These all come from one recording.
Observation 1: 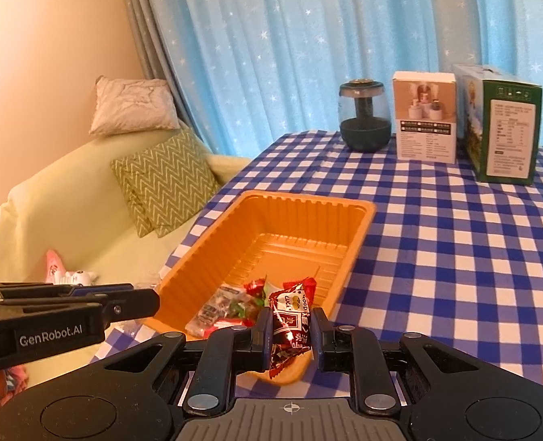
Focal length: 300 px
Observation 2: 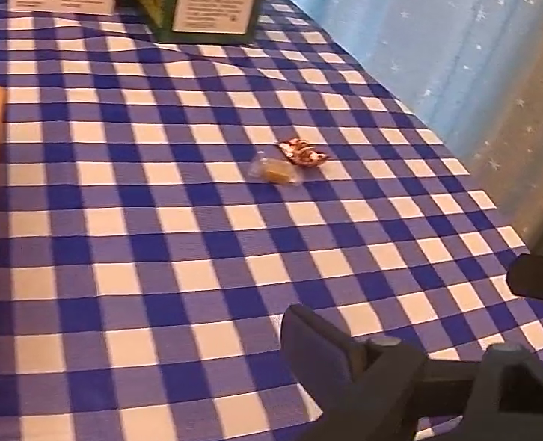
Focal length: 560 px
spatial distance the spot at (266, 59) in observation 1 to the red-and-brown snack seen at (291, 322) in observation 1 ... 43.9 inches
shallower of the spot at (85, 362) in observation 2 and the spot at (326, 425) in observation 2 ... the spot at (326, 425) in observation 2
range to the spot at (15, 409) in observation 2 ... 10.7 inches
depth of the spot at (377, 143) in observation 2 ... 23.4 inches
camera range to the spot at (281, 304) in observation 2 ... 15.5 inches
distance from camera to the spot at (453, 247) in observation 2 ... 19.7 inches
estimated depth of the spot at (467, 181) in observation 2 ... 23.4 inches
